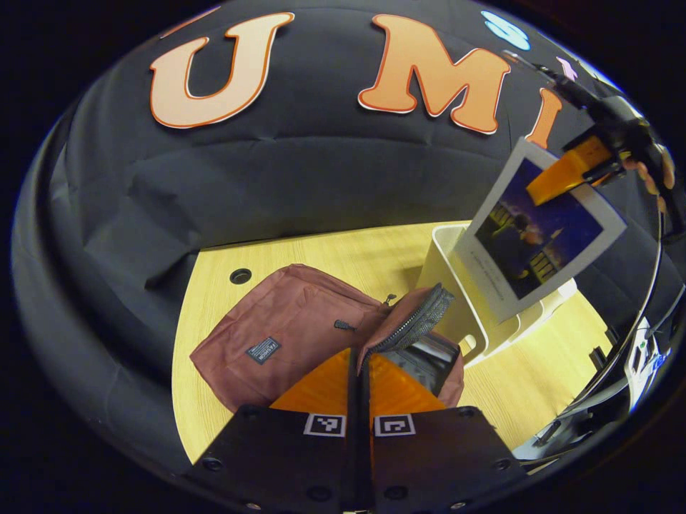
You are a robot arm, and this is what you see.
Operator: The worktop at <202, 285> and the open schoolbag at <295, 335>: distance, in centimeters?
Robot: Estimated: 31.1 centimeters.
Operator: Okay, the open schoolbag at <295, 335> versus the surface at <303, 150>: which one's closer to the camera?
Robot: The open schoolbag at <295, 335>, by the look of it.
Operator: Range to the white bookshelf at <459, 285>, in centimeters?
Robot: Depth: 31.3 centimeters.
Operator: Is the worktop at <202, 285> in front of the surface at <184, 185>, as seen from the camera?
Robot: Nope.
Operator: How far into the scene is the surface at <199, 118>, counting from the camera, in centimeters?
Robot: Estimated at 27.5 centimeters.
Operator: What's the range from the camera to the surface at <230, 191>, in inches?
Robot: 16.9 inches, roughly.
